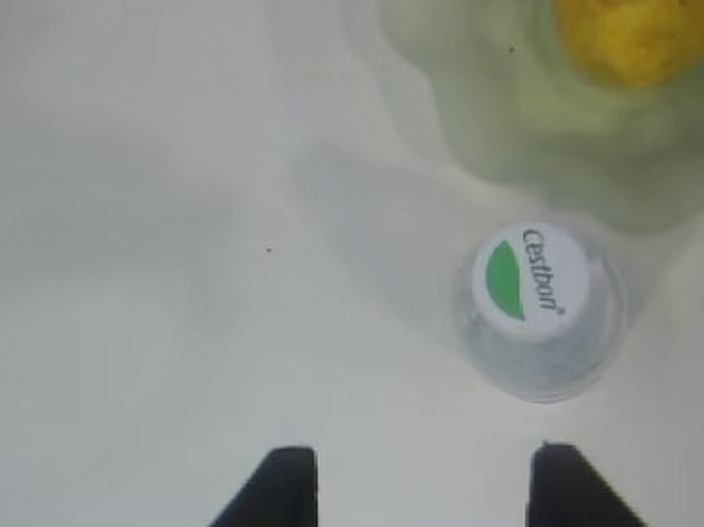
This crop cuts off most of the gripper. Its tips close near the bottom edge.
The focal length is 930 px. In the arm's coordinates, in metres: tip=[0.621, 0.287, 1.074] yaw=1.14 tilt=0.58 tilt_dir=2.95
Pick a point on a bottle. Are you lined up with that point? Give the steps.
Bottle: at (539, 299)
Going straight down, the gripper lands at: (511, 472)
Gap right in the image ≈ 0.015 m
Gap up in the image ≈ 0.047 m
Image right, in the arm's axes = (cos(yaw), sin(yaw)) = (cos(1.14), sin(1.14)) = (0.418, 0.909)
Image up, in the arm's axes = (-sin(yaw), cos(yaw)) = (-0.909, 0.418)
Move = gap right × image right + gap up × image up = 0.015 × (0.418, 0.909) + 0.047 × (-0.909, 0.418) = (-0.036, 0.033) m
Target = tip + move = (0.621, 0.287) + (-0.036, 0.033) = (0.585, 0.320) m
Distance to move = √((-0.036)² + 0.033²) = 0.049 m
Lined up (within 0.02 m)? 0.049 ≥ 0.02, so no
